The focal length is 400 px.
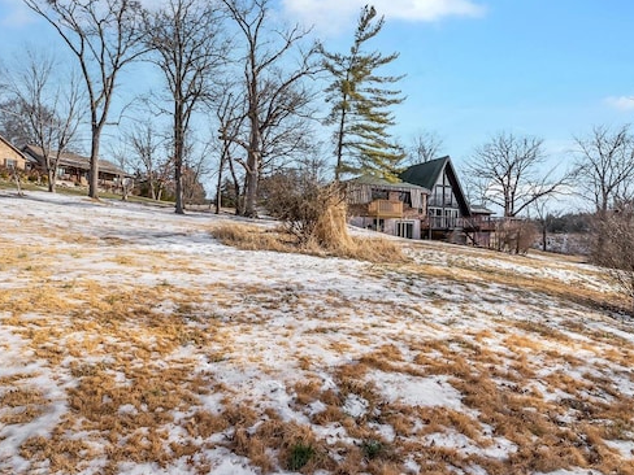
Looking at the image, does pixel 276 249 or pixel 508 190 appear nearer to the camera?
pixel 276 249

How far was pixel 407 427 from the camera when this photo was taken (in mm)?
3298

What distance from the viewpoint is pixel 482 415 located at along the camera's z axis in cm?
351

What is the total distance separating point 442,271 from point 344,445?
8194mm

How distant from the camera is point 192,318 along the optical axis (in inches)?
211

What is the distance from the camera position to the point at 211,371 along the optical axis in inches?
158

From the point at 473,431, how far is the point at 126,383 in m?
3.02

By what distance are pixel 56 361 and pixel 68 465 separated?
4.82 ft

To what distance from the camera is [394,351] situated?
15.6 ft

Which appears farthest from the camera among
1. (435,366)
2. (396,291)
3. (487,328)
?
(396,291)

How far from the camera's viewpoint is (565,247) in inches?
1830

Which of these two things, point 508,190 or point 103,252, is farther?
point 508,190

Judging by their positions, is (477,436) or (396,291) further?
(396,291)

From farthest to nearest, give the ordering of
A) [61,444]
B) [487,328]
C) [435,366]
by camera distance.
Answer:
1. [487,328]
2. [435,366]
3. [61,444]

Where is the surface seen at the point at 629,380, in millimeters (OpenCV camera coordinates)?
(3624, 1663, 4460)

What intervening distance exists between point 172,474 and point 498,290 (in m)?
7.90

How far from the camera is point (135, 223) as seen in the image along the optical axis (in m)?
14.7

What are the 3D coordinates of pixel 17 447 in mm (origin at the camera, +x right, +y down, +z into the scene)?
(-1983, 1397, 2796)

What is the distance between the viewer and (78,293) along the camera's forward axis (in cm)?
571

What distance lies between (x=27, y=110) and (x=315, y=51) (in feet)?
84.8

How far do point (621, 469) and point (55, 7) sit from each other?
1102 inches

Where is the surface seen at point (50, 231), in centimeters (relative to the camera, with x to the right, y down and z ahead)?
(-716, -16, 1128)

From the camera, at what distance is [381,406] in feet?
11.8
